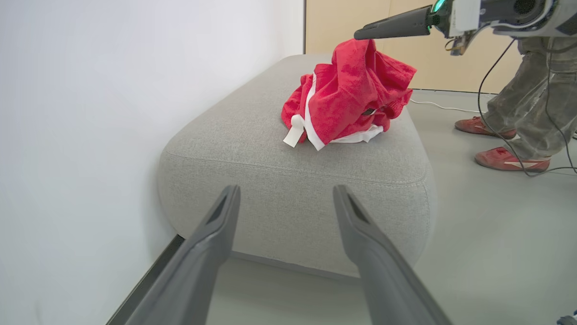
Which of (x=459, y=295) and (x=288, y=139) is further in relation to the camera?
(x=459, y=295)

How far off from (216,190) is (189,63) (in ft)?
1.18

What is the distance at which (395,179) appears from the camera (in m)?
0.36

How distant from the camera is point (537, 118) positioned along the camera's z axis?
74.6 cm

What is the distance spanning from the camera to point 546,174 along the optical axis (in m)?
0.83

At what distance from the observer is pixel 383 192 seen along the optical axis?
1.175 ft

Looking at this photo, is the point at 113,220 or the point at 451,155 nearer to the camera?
the point at 113,220

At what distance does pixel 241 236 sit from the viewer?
17.95 inches

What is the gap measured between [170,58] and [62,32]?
21.8 cm

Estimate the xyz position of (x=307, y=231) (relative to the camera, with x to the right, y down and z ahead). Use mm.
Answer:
(34, 119, 405)

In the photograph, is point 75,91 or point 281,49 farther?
point 281,49

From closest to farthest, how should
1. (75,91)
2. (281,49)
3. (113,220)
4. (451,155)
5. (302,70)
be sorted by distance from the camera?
(75,91), (113,220), (302,70), (451,155), (281,49)

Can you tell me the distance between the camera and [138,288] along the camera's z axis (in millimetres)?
520

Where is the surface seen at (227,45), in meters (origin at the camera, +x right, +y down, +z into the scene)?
(-0.191, -0.370, 0.736)

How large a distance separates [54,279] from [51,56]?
34.1 cm

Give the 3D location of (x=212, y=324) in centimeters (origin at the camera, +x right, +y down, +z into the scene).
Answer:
(-15.4, 32.9, 47.1)

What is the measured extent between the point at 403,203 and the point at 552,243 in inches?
23.65

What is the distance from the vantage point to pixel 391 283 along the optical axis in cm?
6.6

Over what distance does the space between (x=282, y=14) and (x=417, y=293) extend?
1370 millimetres

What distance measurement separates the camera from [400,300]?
0.06 metres

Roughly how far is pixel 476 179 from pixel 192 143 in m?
0.95

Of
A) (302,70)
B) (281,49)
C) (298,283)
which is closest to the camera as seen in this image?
(298,283)

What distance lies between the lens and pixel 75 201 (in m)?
0.38
